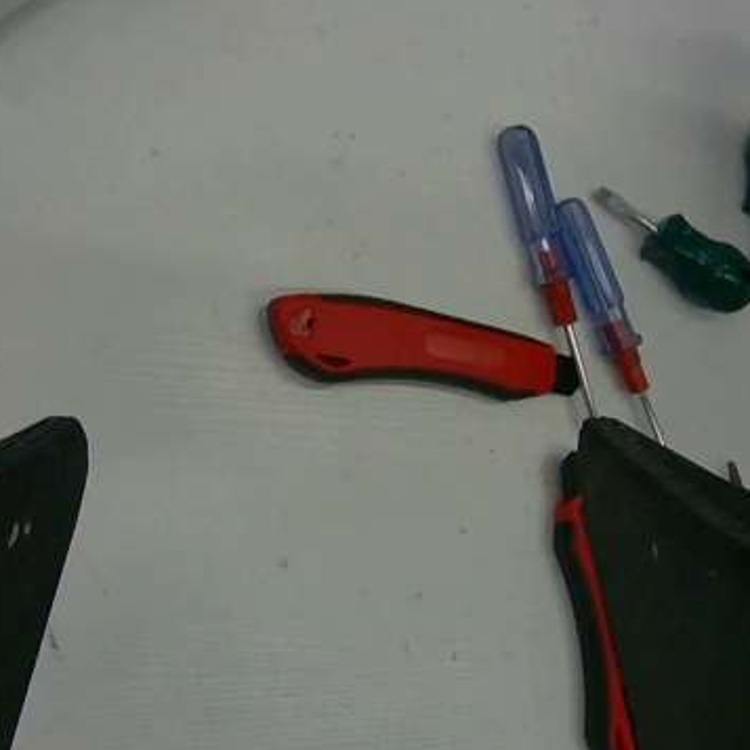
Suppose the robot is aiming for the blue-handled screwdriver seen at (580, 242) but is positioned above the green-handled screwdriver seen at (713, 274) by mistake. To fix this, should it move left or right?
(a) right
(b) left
(b) left
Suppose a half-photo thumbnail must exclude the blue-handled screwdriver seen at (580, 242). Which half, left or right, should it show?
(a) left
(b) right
(a) left
